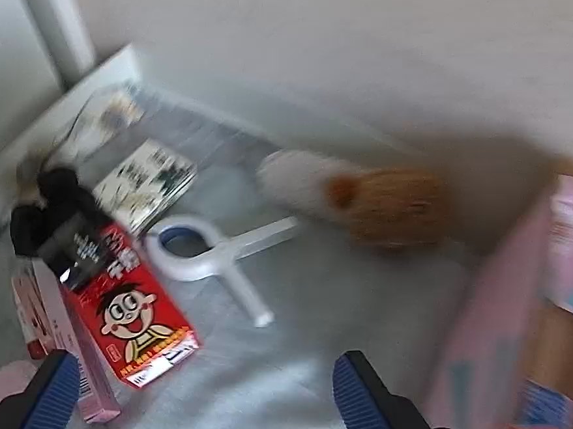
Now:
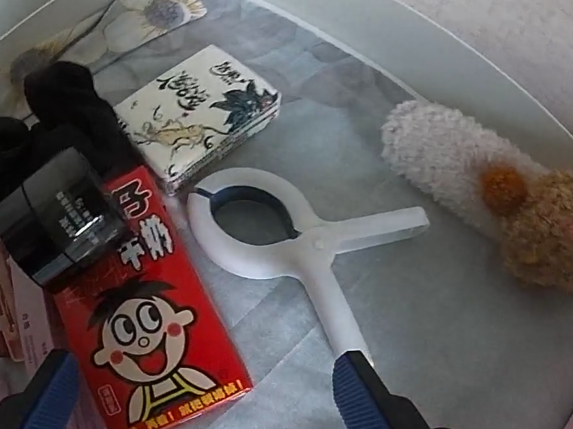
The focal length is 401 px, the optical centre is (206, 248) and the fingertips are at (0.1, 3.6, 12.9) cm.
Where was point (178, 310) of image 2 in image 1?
[146, 295]
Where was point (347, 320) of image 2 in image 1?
[254, 295]
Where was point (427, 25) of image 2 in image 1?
[287, 97]
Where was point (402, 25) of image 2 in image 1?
[271, 101]
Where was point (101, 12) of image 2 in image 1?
[71, 125]
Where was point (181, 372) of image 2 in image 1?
[152, 327]
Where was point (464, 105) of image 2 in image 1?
[316, 145]
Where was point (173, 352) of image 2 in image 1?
[146, 318]
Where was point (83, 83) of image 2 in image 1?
[71, 178]
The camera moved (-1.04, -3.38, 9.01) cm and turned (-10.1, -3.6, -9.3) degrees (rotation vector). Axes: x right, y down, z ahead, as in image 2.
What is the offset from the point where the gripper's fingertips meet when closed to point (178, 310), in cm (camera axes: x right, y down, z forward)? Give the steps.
In image 1: (146, 295)
Lens distortion: small
Corrected for the turn = (146, 295) rotated by (10.1, 3.6, 9.3) degrees = (171, 216)
Parallax in y = 216 - 310 = -94 px
Pixels from centre = 216 - 248 = -32 px
Depth = (focal length * move down - pixels from centre * move ahead) / parallax = (401 * (-3.38) - (-32) * 9.01) / (-94) = (-1355.38 - (-288.32)) / (-94) = -1067.06 / (-94) = 11.4 cm
Right of the camera = (x - centre x) * depth / focal length = (178 - 206) * 11.4 / 401 = -0.8 cm
Down from the camera = (y - centre y) * depth / focal length = (310 - 248) * 11.4 / 401 = 1.8 cm
Offset = (right, down, depth) - fingertips = (-0.8, 1.8, 11.4) - (0.1, 3.6, 12.9) = (-0.9, -1.8, -1.5) cm
Between the fingers? no
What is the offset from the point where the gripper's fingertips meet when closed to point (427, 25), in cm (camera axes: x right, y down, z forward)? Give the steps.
In image 1: (287, 97)
Lens distortion: too large to triangulate
Depth by eye: about 13.6 cm
Right of the camera: about 9.7 cm
Down from the camera: about -9.8 cm
Offset = (right, down, depth) - fingertips = (9.7, -9.8, 13.6) - (0.1, 3.6, 12.9) = (9.6, -13.4, 0.7) cm
Between the fingers? no
